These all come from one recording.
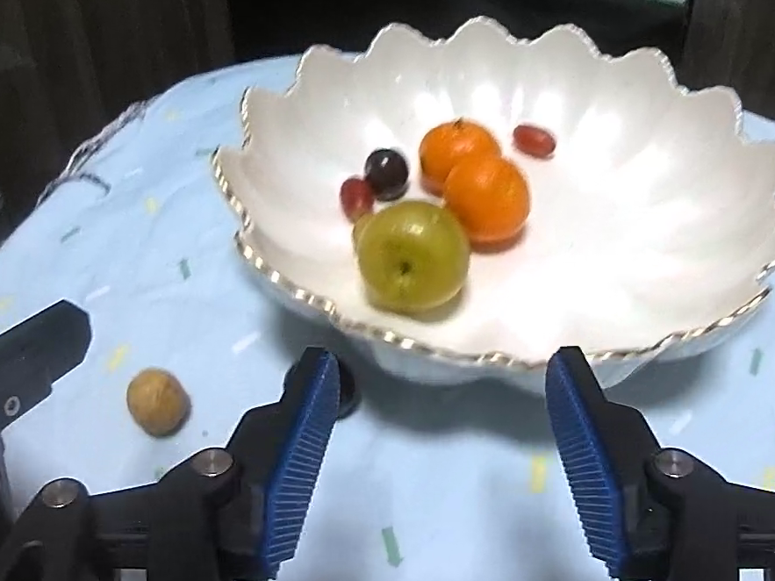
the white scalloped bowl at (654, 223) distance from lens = 0.285 m
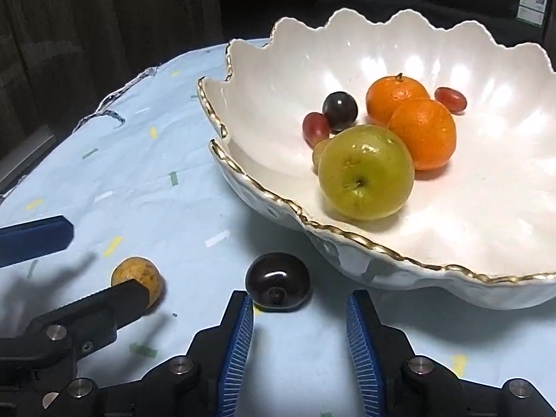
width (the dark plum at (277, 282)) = 0.028 m
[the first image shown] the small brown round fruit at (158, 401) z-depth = 0.181 m
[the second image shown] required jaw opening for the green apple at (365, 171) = 0.046 m
